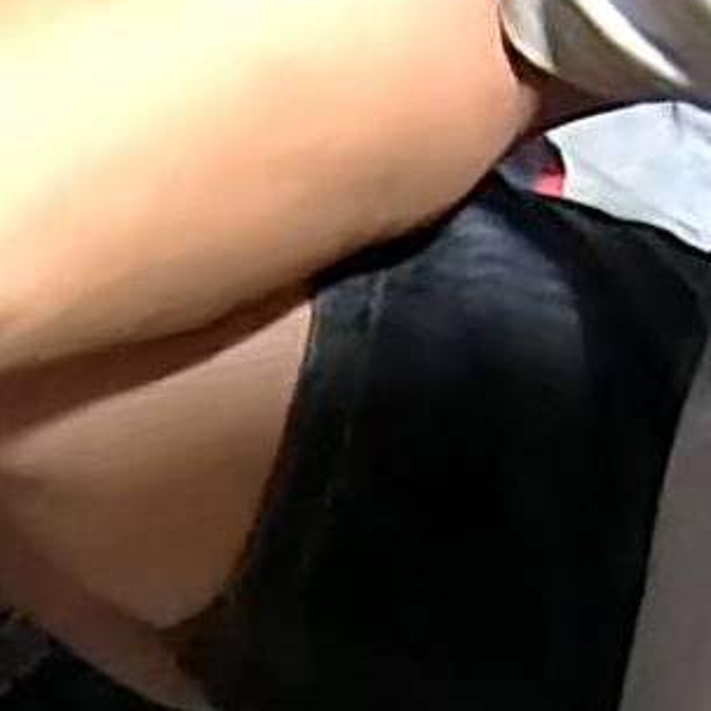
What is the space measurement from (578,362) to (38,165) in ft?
0.60

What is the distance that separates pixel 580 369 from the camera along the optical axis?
0.44 m

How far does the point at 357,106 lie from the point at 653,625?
159 mm

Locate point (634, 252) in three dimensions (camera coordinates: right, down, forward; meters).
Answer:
(0.084, -0.032, 0.501)

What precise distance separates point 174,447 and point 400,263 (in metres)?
0.08

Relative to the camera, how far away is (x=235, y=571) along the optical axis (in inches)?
16.88

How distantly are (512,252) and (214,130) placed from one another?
0.14 metres

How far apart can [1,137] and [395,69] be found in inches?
3.71

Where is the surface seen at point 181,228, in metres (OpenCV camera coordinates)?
(-0.036, -0.026, 0.333)

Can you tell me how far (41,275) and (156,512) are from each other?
10.7cm

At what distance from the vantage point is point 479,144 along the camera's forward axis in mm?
397

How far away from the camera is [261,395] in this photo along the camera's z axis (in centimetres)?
40.2

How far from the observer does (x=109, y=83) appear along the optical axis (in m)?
0.32

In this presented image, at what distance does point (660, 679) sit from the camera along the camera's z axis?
0.42 meters

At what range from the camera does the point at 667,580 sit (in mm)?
420

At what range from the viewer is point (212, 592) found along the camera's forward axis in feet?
1.43

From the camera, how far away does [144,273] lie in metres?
0.33

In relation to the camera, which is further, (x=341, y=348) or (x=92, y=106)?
(x=341, y=348)

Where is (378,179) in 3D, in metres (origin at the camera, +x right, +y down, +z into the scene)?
(0.005, -0.040, 0.366)
